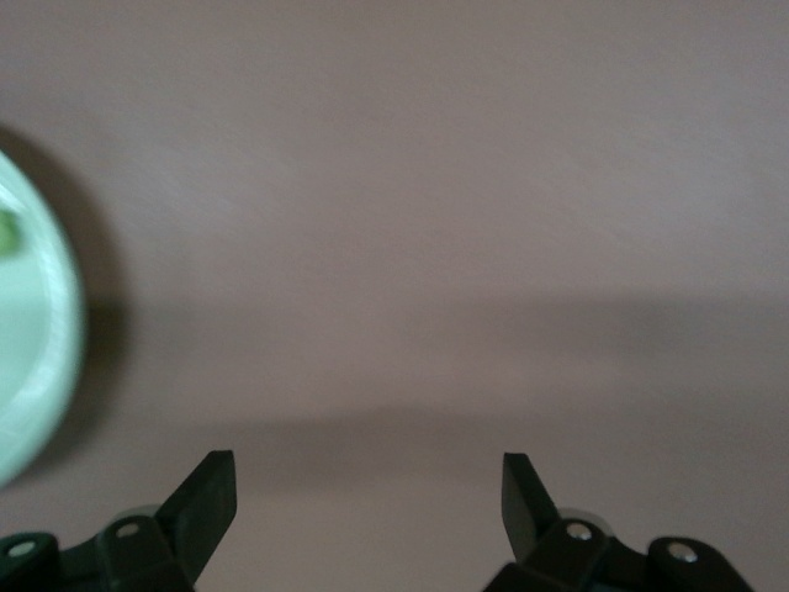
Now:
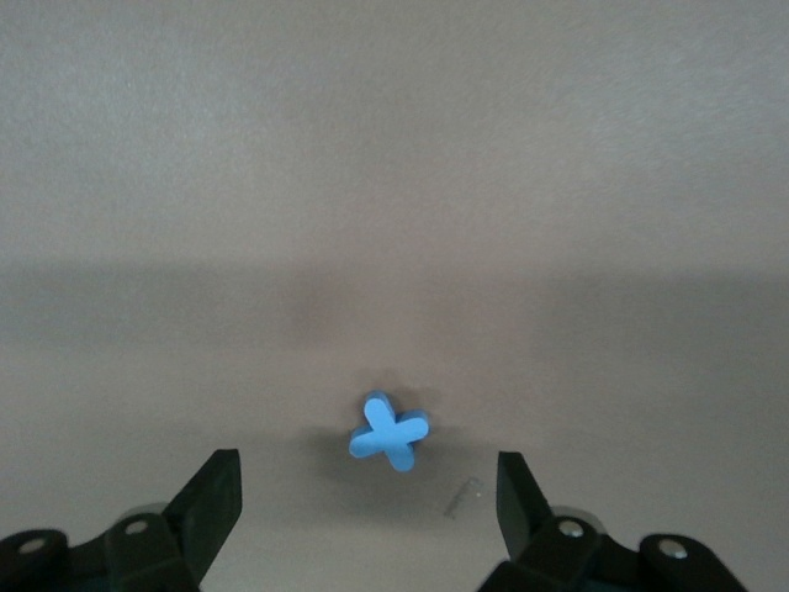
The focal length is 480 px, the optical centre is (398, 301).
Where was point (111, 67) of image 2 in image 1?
[420, 344]
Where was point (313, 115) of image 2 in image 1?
[553, 372]
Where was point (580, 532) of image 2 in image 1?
on the gripper
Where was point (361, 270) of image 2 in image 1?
[581, 469]
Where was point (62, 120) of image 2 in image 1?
[383, 377]
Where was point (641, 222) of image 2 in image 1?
[765, 434]
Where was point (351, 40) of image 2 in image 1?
[580, 327]
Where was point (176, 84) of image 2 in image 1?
[463, 354]
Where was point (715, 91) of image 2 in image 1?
out of view
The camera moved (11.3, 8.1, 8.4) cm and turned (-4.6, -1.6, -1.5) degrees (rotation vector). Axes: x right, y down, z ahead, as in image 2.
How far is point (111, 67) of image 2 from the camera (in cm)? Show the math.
In image 1: (420, 344)
Lens distortion: small
With the camera's turn undone = (420, 344) rotated by (4.6, 1.6, 1.5) degrees = (433, 306)
Shift in x = 433 - 111 = 322 px
Pixels from centre = 433 - 398 = 35 px
Depth = (focal length * move right - pixels from centre * move ahead) / shift = (480 * 11.3 - 35 * 8.4) / 322 = (5424 - 294) / 322 = 5130 / 322 = 15.9 cm
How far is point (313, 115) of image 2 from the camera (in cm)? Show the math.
In image 1: (553, 372)
Lens distortion: small
With the camera's turn undone = (553, 372) rotated by (4.6, 1.6, 1.5) degrees = (565, 338)
Shift in x = 565 - 313 = 252 px
Pixels from centre = 565 - 398 = 167 px
Depth = (focal length * move right - pixels from centre * move ahead) / shift = (480 * 11.3 - 167 * 8.4) / 252 = (5424 - 1402.8) / 252 = 4021.2 / 252 = 16.0 cm
